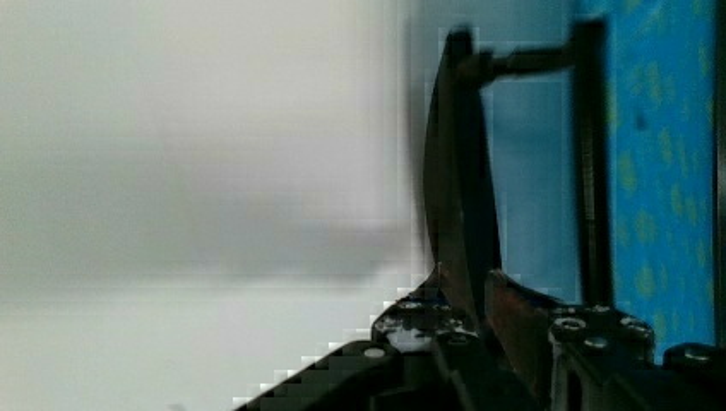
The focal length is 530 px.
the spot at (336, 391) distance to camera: 9.2 centimeters
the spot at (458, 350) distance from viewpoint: 10.5 centimeters
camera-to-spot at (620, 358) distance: 10.8 centimeters
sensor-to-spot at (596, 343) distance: 11.7 centimeters
